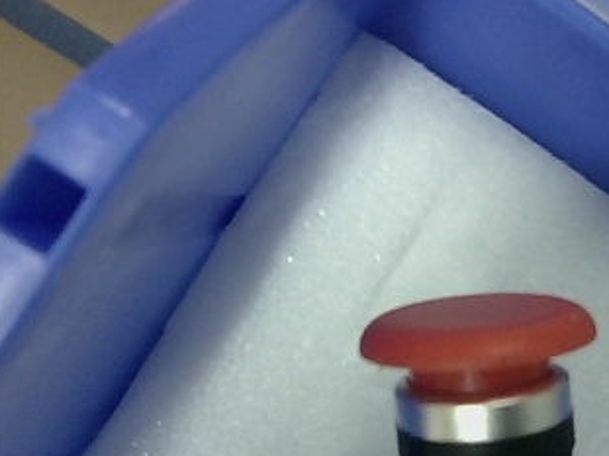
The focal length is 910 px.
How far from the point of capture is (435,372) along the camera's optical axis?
0.146m

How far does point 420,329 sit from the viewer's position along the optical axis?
0.147m

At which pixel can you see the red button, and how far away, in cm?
(478, 335), 14.3 cm

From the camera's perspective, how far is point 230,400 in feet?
0.757

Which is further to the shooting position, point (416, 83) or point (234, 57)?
point (416, 83)

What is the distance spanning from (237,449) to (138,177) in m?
0.121

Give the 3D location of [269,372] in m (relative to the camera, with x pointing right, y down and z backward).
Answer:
(-0.009, 0.036, -0.230)

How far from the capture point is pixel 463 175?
8.81 inches

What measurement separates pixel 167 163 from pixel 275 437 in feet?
0.368

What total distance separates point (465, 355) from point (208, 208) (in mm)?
75

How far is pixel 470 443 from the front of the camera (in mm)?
139

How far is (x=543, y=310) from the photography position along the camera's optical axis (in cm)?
15.2

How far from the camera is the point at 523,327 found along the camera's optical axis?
0.144 m

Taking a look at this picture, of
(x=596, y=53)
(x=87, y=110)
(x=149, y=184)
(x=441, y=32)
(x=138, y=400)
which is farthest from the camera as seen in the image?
(x=138, y=400)

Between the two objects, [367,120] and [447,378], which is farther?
[367,120]

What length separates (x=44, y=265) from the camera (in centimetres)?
12.1

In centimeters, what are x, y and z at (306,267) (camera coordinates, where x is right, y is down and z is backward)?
(0.1, 1.0, -22.7)
